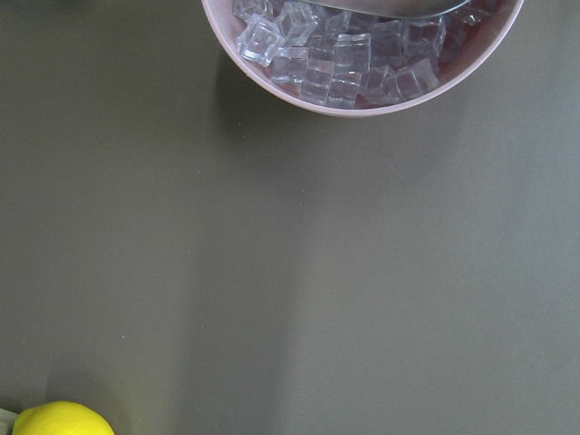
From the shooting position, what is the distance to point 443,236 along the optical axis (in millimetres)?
339

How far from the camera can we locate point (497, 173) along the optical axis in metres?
0.335

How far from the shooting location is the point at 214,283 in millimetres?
359

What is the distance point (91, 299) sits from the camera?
371 millimetres

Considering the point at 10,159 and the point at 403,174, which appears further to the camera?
the point at 10,159

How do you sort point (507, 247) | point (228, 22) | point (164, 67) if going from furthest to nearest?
point (164, 67), point (507, 247), point (228, 22)

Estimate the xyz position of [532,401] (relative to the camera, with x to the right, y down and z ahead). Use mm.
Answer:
(193, 148, 333)

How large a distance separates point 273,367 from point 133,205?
18.5cm

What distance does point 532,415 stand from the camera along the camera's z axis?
13.13 inches

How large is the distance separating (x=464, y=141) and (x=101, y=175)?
309 mm

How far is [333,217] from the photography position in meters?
0.348

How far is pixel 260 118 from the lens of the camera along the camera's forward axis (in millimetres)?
354

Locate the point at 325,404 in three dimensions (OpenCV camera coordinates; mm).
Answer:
(29, 158, 350)

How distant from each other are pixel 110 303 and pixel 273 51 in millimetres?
254

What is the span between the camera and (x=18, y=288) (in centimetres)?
37.8

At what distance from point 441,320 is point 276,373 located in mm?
144

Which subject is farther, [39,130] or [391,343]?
[39,130]

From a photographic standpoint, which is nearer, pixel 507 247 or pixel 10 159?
pixel 507 247

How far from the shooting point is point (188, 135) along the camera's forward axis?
1.182 ft

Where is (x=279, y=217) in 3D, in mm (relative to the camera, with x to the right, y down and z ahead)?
(-10, 2, 353)

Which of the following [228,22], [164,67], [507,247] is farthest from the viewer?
[164,67]

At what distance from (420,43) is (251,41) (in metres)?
0.113

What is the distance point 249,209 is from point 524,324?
9.47 inches
